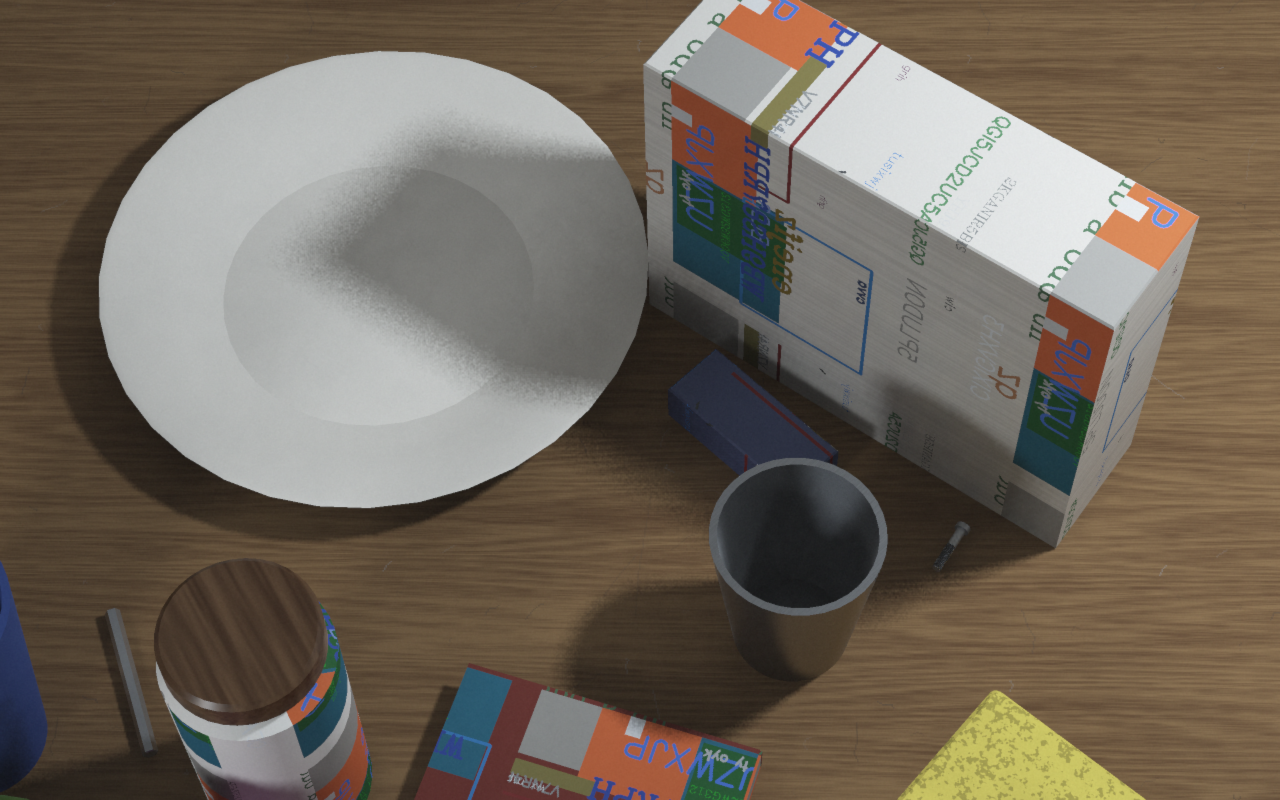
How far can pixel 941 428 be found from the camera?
999 mm

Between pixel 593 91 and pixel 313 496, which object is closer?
pixel 313 496

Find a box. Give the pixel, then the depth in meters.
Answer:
[741,418], 1.023 meters

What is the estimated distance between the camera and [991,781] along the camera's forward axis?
93.4cm

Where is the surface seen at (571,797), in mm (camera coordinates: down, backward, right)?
(151, -947, -26)

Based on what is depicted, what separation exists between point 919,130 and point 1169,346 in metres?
0.204

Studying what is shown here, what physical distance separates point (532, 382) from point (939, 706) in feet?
0.713

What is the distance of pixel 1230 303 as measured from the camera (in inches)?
42.26

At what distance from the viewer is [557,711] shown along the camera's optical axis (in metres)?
0.966

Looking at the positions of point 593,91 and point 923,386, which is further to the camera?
point 593,91

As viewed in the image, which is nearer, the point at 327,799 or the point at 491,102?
the point at 327,799

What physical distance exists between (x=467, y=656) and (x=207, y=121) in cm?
28.0

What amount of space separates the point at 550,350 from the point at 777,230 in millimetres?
136

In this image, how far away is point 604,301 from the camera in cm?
106.0

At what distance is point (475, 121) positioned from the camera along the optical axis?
111.4 cm

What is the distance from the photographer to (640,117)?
1.131 metres

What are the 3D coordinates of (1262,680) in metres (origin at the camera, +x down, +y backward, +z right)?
(0.110, -0.982, 0.244)

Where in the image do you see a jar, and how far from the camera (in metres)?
(260,686), 0.840 metres

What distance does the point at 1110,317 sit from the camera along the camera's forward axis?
2.870ft
